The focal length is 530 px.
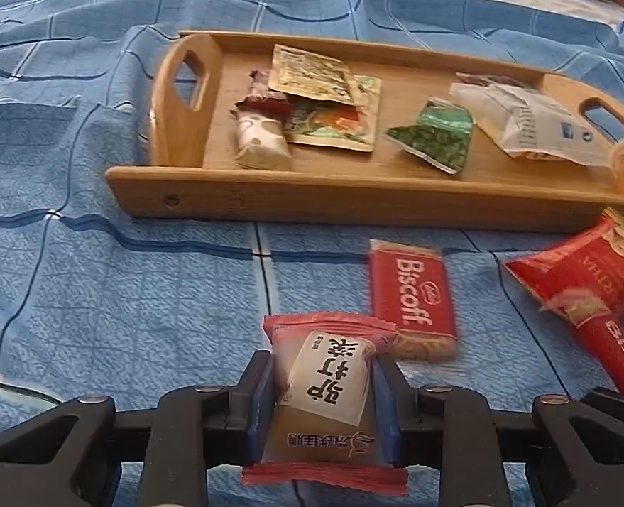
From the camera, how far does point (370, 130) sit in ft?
1.10

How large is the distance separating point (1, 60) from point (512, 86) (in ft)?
1.40

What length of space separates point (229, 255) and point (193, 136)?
0.09m

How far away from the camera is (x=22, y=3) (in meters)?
0.58

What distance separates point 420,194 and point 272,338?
5.11 inches

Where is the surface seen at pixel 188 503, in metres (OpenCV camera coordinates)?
(-0.017, 0.034, 0.065)

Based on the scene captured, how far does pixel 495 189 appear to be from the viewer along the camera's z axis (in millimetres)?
262

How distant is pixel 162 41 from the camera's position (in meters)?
0.46

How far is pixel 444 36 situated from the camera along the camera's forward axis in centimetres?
58.6

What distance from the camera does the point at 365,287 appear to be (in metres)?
0.23

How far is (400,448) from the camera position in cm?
9.6

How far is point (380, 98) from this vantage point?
389mm

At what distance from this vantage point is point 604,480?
0.06 m

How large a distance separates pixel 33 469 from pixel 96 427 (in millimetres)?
18

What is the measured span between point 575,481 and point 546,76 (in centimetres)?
49.5

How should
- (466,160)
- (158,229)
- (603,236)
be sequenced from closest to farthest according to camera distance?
1. (603,236)
2. (158,229)
3. (466,160)

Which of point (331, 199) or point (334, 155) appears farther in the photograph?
point (334, 155)

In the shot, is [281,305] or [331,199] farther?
[331,199]

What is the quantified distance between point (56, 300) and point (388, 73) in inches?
13.38

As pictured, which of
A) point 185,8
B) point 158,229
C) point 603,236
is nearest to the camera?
point 603,236

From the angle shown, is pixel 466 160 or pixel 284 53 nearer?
pixel 466 160

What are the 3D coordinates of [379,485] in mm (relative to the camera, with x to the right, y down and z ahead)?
(17, 60, 127)

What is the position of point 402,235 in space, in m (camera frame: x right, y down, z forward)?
(0.045, -0.009, 0.264)
